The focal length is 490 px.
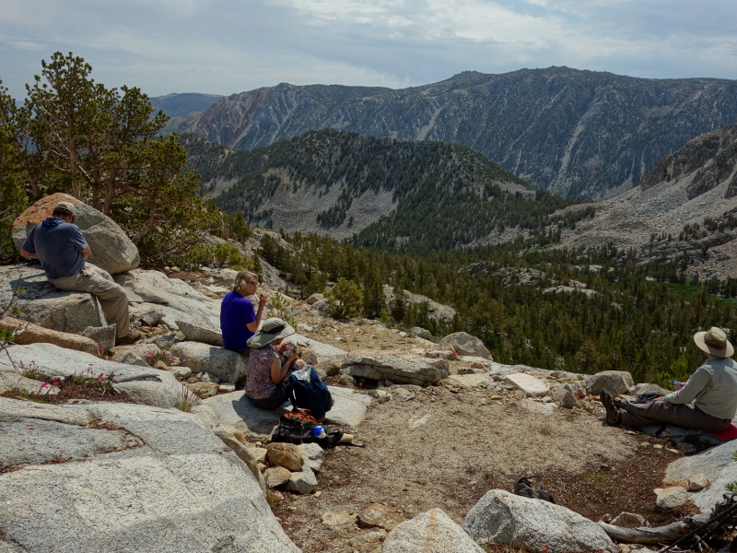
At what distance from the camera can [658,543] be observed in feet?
15.5

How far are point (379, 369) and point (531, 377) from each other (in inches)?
138

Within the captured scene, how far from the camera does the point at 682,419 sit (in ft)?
25.2

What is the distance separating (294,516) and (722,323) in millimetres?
91436

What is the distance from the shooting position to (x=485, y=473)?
6.47m

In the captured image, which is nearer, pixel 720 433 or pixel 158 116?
pixel 720 433

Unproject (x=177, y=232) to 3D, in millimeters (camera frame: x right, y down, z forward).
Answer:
(-7513, -1716, 19538)

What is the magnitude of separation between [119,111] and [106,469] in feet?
54.4

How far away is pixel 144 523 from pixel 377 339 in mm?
11231

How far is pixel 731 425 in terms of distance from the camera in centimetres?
750

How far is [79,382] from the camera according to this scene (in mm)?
5840

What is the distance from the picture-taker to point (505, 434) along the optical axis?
7.87 meters

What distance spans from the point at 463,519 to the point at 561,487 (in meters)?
1.90

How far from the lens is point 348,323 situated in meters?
16.7

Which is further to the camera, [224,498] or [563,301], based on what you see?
[563,301]

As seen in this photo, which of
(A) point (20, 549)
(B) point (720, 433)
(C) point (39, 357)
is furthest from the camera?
(B) point (720, 433)

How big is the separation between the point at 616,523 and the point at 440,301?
4986 centimetres

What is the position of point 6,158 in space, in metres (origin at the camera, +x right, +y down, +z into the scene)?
(-10.91, -3.54, 15.12)

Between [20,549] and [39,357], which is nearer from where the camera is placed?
[20,549]

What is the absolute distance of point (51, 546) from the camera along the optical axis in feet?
9.94

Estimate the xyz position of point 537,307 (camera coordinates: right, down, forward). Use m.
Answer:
(25.08, 4.60, 72.32)

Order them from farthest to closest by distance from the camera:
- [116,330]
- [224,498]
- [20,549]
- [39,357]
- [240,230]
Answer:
[240,230]
[116,330]
[39,357]
[224,498]
[20,549]

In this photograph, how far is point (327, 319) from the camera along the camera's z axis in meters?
16.7
